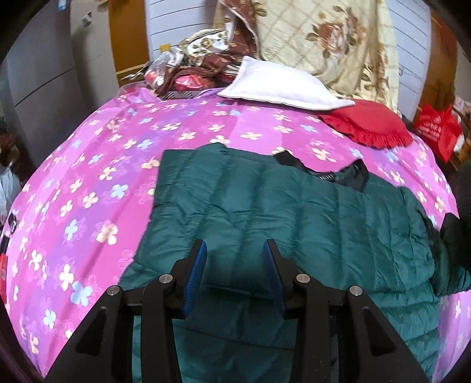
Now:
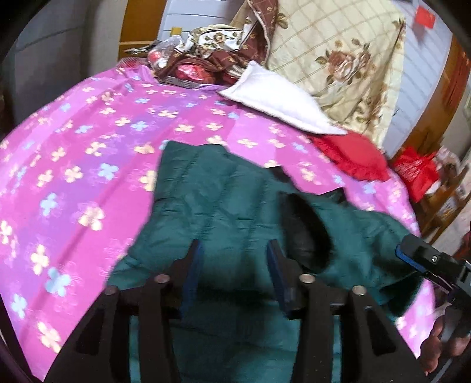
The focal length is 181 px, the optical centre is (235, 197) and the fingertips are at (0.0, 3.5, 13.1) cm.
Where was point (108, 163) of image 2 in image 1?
[119, 184]
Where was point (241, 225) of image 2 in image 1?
[238, 218]
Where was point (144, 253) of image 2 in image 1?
[146, 257]
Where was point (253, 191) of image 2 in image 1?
[250, 182]
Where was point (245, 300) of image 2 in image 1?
[249, 297]
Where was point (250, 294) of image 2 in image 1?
[254, 290]
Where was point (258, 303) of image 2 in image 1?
[264, 300]
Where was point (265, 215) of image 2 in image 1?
[265, 204]
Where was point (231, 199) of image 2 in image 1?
[227, 195]
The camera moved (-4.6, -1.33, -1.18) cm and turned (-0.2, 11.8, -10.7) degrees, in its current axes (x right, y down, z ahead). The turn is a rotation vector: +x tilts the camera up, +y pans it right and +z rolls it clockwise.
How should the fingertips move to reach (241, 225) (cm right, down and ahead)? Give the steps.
Same point in image 1: (238, 218)
Lens distortion: small
Without the rotation = (238, 218) rotated by (0.2, -11.8, 10.7) degrees = (197, 214)
Shift in x = 197 − 241 = -44 px
Pixels from centre = 197 − 235 = -38 px
Depth = (focal length × move right − pixels from centre × move ahead) ÷ shift = (181 × (-4.6) − (-38) × (-1.18)) ÷ (-44) = (-832.6 − 44.84) ÷ (-44) = -877.44 ÷ (-44) = 19.9 cm
Right of the camera = (x − centre x) × depth ÷ focal length = (241 − 235) × 19.9 ÷ 181 = 0.7 cm
Down from the camera = (y − centre y) × depth ÷ focal length = (225 − 197) × 19.9 ÷ 181 = 3.1 cm
From the fingertips = (right, down, depth) − fingertips = (0.7, 3.1, 19.9) − (0.0, 3.5, 13.1) = (0.7, -0.4, 6.8) cm
Is that point where the fingertips would close? no
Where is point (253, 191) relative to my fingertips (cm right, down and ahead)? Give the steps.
Same point in image 1: (250, 182)
Lens distortion: small
Without the rotation = (250, 182) rotated by (0.2, -11.8, 10.7) degrees = (215, 181)
Shift in x = 215 − 253 = -38 px
Pixels from centre = 215 − 235 = -20 px
Depth = (focal length × move right − pixels from centre × move ahead) ÷ shift = (181 × (-4.6) − (-20) × (-1.18)) ÷ (-38) = (-832.6 − 23.6) ÷ (-38) = -856.2 ÷ (-38) = 22.5 cm
Right of the camera = (x − centre x) × depth ÷ focal length = (253 − 235) × 22.5 ÷ 181 = 2.2 cm
Down from the camera = (y − centre y) × depth ÷ focal length = (191 − 197) × 22.5 ÷ 181 = -0.7 cm
From the fingertips = (right, down, depth) − fingertips = (2.2, -0.7, 22.5) − (0.0, 3.5, 13.1) = (2.2, -4.2, 9.4) cm
Is that point where the fingertips would close? no
